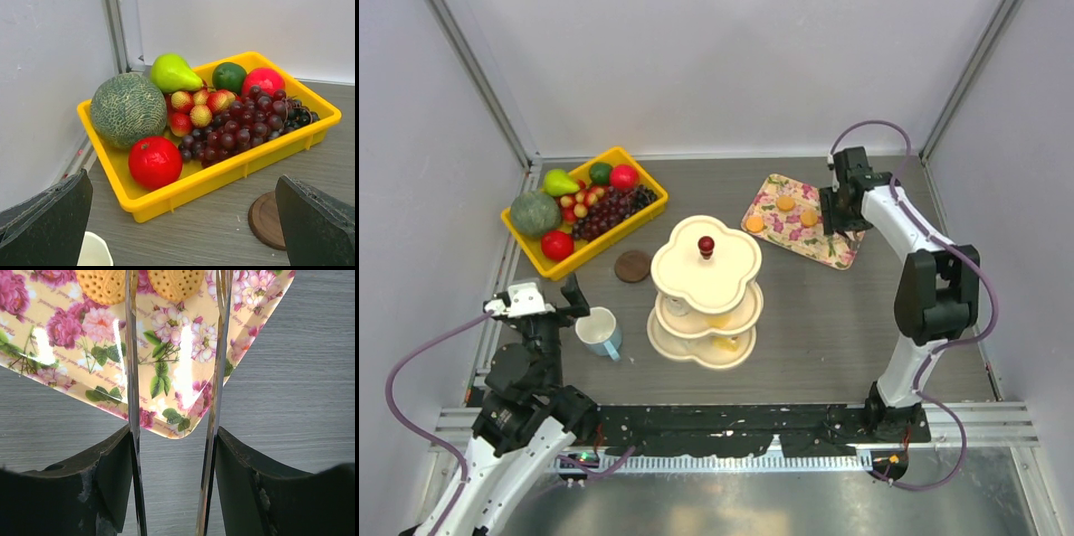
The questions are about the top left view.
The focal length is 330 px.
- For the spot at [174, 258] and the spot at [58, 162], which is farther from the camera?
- The spot at [58, 162] is deeper.
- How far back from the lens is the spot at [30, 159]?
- It's about 20.0 in away.
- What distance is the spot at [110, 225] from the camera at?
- 17.8 in from the camera.
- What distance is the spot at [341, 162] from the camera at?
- It's 20.2 in away.
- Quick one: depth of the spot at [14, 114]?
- The depth is 18.2 in.
